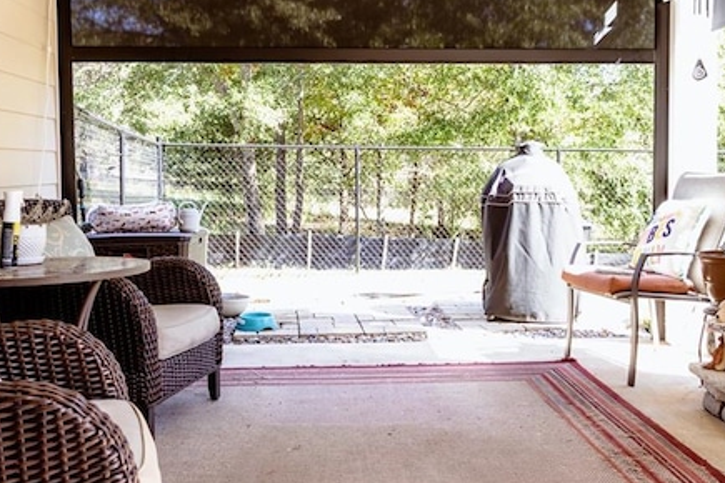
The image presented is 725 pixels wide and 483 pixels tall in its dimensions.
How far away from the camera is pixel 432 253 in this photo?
29.0 feet

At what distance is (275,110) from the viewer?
10411 mm

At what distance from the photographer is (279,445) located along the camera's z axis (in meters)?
3.06

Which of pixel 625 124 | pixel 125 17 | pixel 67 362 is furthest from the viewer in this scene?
pixel 625 124

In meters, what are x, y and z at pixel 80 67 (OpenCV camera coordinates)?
(-3.43, -2.13, 10.26)

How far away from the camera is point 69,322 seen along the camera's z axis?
2.97 meters

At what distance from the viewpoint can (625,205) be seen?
8.85 meters

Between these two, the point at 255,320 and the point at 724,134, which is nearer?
the point at 255,320

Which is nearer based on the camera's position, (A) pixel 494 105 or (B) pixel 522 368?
(B) pixel 522 368

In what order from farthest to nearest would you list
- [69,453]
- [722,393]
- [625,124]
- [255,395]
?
[625,124], [255,395], [722,393], [69,453]

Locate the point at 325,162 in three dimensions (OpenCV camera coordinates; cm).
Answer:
(-38, -83, 870)

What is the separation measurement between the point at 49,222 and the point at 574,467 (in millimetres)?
2417

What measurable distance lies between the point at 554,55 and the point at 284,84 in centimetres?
598

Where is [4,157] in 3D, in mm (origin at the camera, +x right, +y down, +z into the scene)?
(-1721, -407, 4078)

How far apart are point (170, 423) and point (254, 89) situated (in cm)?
743

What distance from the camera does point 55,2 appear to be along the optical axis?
15.6 feet

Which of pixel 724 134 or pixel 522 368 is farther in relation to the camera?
pixel 724 134

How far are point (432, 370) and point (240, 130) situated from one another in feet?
22.4

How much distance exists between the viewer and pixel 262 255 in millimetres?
8694

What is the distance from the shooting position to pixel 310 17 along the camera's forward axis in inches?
193

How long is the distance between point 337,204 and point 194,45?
12.8ft

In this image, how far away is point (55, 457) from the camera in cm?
152

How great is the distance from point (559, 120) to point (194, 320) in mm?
7792
